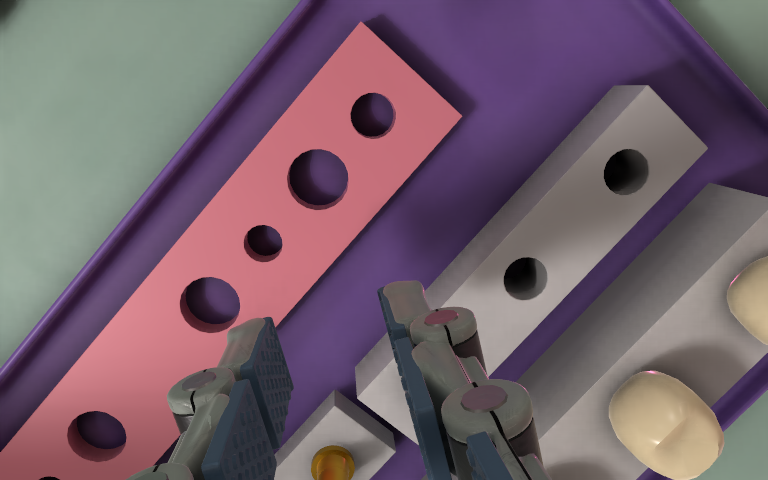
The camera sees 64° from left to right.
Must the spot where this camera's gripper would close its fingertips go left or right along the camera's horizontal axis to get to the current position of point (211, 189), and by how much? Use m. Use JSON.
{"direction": "left", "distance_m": 0.051}

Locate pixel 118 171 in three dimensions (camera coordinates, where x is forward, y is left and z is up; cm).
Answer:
(22.8, 9.8, 2.5)

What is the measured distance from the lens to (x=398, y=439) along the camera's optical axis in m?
0.26

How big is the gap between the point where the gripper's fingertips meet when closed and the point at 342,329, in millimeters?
79

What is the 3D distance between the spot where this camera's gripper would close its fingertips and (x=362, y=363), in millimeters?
80

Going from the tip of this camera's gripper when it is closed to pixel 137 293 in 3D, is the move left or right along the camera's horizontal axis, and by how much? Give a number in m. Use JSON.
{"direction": "left", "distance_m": 0.077}

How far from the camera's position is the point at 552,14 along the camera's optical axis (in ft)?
0.73

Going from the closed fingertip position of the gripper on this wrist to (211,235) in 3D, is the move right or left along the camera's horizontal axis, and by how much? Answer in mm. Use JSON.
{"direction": "left", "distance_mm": 49}

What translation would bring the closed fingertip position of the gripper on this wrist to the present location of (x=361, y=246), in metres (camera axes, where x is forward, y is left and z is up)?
(0.072, -0.005, 0.032)

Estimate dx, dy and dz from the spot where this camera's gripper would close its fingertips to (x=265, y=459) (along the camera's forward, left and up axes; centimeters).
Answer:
(-2.6, 1.4, -1.5)

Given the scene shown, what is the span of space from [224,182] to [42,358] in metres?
0.10

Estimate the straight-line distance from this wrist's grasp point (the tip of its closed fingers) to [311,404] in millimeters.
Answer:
93

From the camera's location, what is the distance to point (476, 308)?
8.65 inches

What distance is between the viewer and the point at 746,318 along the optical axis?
198mm

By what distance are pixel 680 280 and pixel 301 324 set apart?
140mm

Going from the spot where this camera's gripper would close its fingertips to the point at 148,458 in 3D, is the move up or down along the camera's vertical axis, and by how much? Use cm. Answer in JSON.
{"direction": "down", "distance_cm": 5.1}

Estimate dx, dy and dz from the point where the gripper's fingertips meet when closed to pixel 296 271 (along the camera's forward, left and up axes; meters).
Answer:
(0.063, 0.019, 0.023)

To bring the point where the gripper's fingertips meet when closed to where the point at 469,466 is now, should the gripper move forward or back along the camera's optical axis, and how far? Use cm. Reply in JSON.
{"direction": "back", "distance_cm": 6.0}

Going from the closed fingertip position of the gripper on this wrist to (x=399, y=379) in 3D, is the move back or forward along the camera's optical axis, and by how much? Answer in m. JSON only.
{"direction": "forward", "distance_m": 0.058}

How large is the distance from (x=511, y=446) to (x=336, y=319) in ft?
0.50
